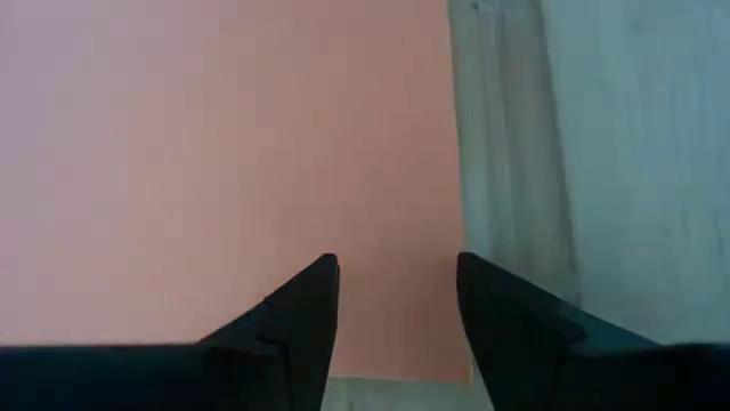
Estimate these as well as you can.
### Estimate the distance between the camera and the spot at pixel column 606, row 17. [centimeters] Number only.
12.6

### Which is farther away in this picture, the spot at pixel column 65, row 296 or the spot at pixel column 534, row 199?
spot at pixel column 65, row 296

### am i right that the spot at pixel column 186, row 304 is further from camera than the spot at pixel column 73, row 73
no

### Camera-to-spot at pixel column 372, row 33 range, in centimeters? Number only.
14.5

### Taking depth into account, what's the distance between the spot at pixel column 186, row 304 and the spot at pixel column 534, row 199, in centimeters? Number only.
13.7

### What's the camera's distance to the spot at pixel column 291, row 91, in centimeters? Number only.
14.9

